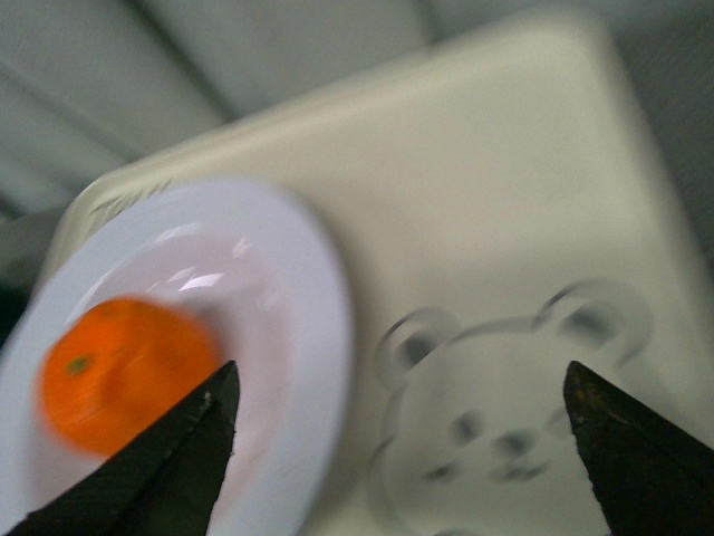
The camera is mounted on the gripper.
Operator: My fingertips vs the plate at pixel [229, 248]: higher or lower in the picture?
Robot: The fingertips are lower in the picture.
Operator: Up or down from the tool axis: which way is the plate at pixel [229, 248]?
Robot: In the end effector's frame, pointing straight at the plate at pixel [229, 248] requires the gripper to move down.
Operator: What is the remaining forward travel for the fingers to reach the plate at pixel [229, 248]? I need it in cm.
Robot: Close to 11.8 cm.
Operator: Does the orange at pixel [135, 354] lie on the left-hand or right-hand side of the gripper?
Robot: From what I can see, left.
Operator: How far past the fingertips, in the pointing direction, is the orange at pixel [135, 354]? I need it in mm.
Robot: Around 60 mm forward.
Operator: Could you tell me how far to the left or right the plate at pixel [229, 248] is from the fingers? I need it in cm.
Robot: Approximately 7.1 cm to the left.
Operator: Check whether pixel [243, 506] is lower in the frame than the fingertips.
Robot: Yes.
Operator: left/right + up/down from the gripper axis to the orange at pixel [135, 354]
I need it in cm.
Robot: Move the gripper 9.6 cm to the left and 4.6 cm down.
